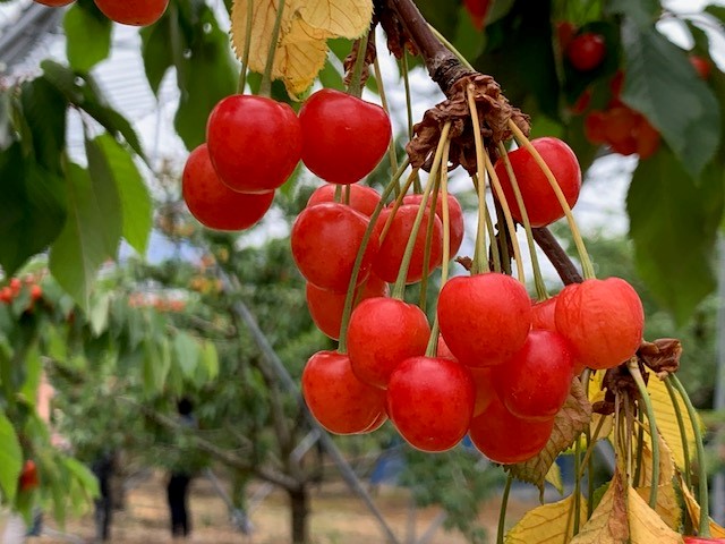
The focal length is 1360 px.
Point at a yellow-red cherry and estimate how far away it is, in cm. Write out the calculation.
Location: (342, 136)
Opposite edges: (313, 94), (369, 172)
Size in the image = √((369 - 313)² + (172 - 94)²) = 96 px
Physical size ≈ 2.4 cm
Distance = focal length · physical size / size in the image = 1360 · 2.4 / 96 = 34.0 cm
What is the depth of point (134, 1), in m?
0.331
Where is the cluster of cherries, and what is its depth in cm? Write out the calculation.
Location: (475, 319)
Opposite edges: (308, 302), (638, 346)
Size in the image = √((638 - 308)² + (346 - 302)²) = 333 px
Physical size ≈ 7.6 cm
Distance = focal length · physical size / size in the image = 1360 · 7.6 / 333 = 31.0 cm
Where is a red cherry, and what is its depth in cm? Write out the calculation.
Location: (254, 142)
Opposite edges: (229, 96), (276, 187)
Size in the image = √((276 - 229)² + (187 - 96)²) = 102 px
Physical size ≈ 2.4 cm
Distance = focal length · physical size / size in the image = 1360 · 2.4 / 102 = 32.0 cm
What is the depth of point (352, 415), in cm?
32.6
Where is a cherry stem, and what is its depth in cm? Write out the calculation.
Location: (360, 254)
Opposite edges: (338, 349), (406, 159)
Size in the image = √((406 - 338)² + (349 - 159)²) = 202 px
Physical size ≈ 4.9 cm
Distance = focal length · physical size / size in the image = 1360 · 4.9 / 202 = 33.0 cm
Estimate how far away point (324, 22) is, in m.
0.322
